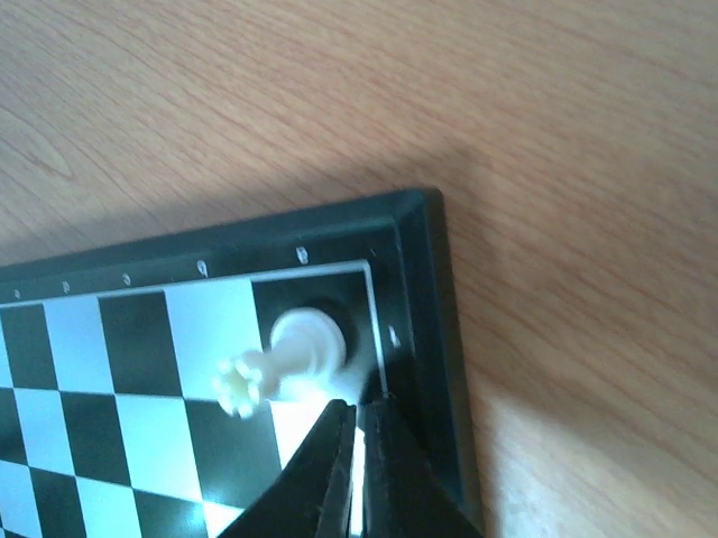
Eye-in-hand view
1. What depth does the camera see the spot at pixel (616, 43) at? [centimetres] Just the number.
8.2
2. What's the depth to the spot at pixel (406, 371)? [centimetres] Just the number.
9.3
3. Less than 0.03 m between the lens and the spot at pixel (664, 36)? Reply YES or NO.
NO
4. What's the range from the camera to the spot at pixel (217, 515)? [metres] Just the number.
0.125
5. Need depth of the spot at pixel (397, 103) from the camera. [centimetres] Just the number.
10.3
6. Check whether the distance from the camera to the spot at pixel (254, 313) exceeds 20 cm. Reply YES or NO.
NO
